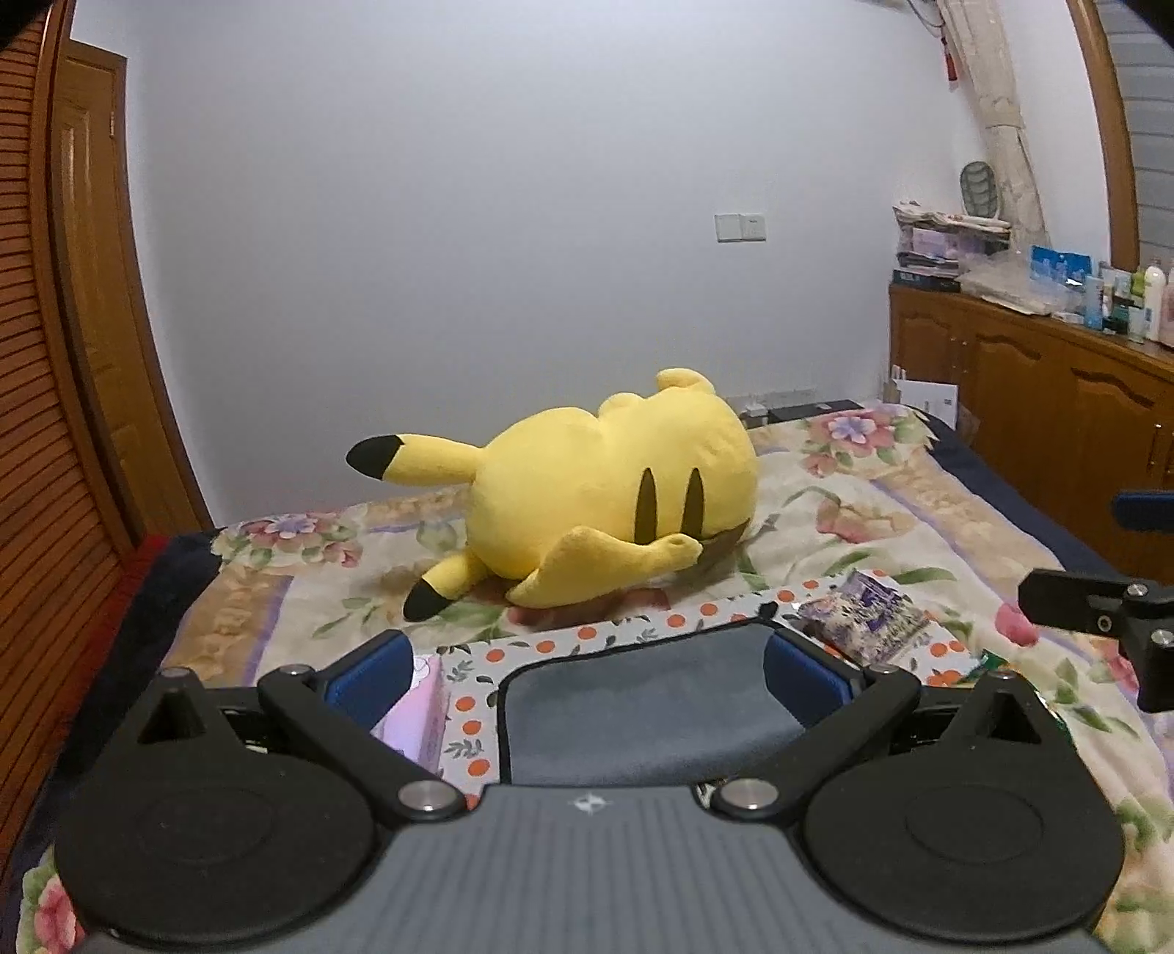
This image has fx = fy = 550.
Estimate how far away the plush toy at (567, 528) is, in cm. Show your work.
Real size ≈ 25.2 cm
Edges: (540, 411), (585, 603)
Apparent size = √((585 − 540)² + (603 − 411)²) = 197 px
Distance from the camera = focal length × real size ÷ apparent size = 550 × 25.2 ÷ 197 = 70.4 cm
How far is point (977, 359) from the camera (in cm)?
135.5
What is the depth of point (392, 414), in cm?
169.6
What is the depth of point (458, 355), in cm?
164.8
